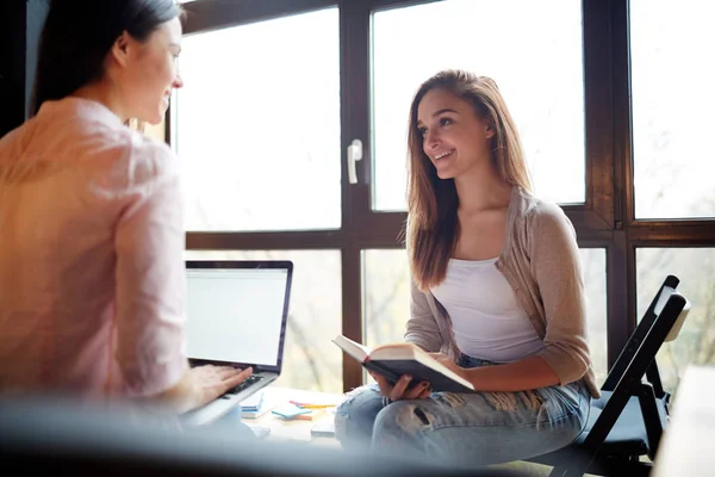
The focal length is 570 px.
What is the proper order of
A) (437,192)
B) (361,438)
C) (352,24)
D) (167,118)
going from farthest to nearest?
1. (167,118)
2. (352,24)
3. (437,192)
4. (361,438)

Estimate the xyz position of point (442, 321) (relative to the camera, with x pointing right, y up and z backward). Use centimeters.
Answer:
(23, -22, -152)

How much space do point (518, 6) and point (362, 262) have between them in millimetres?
998

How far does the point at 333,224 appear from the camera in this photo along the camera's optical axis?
213cm

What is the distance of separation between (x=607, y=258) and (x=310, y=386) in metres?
1.21

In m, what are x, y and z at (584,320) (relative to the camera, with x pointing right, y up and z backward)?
(0.49, -0.18, -1.24)

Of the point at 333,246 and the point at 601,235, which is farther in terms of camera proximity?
the point at 333,246

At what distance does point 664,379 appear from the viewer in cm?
169

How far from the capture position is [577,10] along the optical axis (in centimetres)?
174

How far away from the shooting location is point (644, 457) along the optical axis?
5.36 ft

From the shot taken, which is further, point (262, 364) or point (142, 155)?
point (262, 364)

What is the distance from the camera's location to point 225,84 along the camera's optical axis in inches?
93.4

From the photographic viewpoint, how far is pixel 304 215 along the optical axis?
7.21 feet

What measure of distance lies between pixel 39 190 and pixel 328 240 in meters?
1.42

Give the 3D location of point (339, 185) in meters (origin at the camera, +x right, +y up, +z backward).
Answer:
(-0.07, 0.20, -2.13)

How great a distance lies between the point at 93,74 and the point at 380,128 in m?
1.33

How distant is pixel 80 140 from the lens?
2.33 ft

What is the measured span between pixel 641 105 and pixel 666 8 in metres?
0.28

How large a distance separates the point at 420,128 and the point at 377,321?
817 millimetres

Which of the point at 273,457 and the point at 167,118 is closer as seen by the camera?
the point at 273,457

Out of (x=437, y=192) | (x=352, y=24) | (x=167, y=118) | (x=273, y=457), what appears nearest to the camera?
(x=273, y=457)

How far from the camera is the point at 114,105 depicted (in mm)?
840

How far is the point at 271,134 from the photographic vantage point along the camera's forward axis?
2.27 metres
